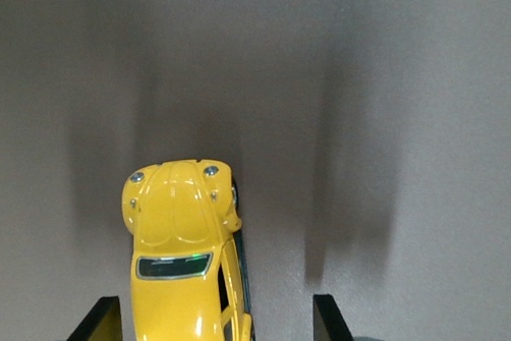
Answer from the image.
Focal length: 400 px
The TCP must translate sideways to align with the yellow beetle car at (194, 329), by 7 mm left.
